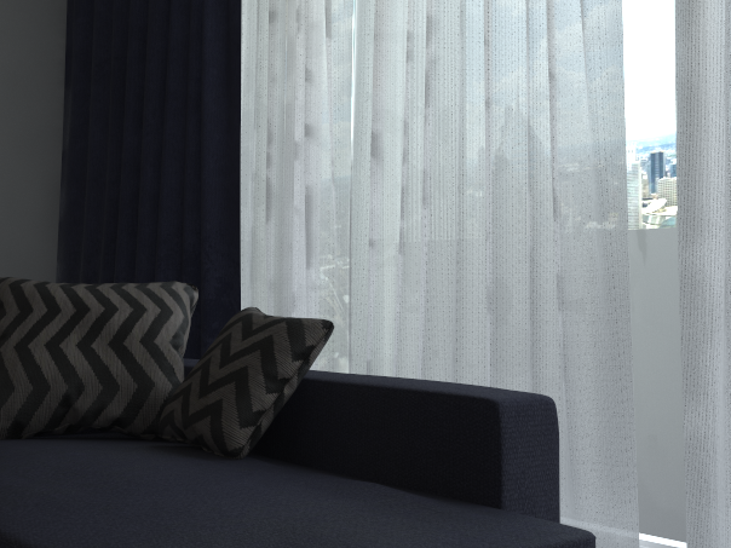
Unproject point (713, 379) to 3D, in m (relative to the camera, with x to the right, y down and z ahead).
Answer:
(0.78, 0.23, 2.41)

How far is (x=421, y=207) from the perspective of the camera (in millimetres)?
3284

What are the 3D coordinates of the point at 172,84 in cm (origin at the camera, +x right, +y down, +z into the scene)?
(-78, -77, 428)

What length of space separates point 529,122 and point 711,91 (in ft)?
1.87

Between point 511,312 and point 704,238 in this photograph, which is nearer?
point 704,238

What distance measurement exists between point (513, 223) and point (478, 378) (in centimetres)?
46

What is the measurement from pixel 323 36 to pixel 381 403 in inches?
68.3

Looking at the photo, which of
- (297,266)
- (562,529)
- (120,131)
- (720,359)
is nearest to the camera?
(562,529)

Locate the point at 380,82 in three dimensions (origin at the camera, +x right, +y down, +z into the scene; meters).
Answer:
(0.05, -0.60, 3.33)

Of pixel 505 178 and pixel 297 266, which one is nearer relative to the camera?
pixel 505 178

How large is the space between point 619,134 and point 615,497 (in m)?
0.89

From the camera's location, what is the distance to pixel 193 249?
418cm

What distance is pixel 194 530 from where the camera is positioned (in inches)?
68.2

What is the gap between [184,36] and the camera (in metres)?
4.28

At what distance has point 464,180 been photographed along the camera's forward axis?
3.08 m

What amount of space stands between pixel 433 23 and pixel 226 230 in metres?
1.26

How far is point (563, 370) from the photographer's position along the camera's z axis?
275 centimetres

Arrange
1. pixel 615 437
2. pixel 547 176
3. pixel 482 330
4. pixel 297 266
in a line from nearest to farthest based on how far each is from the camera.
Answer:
1. pixel 615 437
2. pixel 547 176
3. pixel 482 330
4. pixel 297 266

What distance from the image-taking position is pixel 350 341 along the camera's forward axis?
3485mm

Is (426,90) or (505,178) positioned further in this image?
(426,90)

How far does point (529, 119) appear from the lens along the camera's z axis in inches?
113

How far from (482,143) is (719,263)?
34.8 inches

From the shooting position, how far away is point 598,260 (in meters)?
2.73
